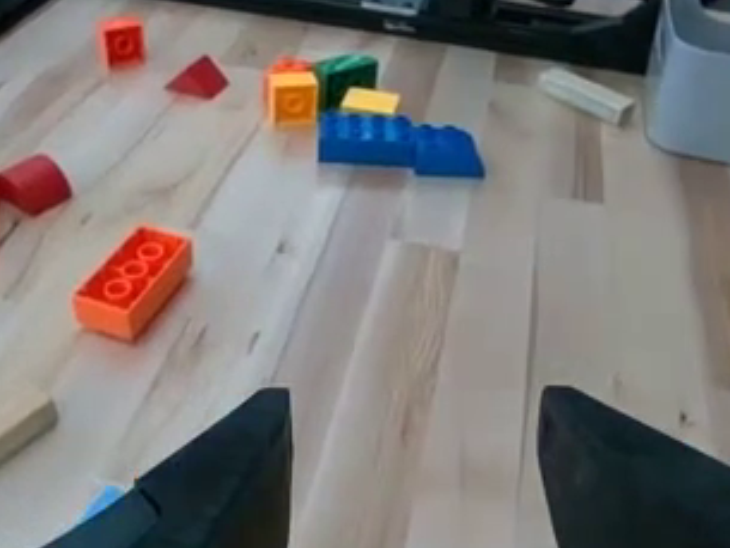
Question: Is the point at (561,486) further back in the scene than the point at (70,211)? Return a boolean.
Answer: False

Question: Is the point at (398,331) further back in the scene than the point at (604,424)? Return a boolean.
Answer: True

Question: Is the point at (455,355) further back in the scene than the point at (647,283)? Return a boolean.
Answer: False

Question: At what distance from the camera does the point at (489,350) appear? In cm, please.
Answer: 40.3 centimeters

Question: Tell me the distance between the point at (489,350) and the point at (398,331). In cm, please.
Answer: 4.8 centimeters

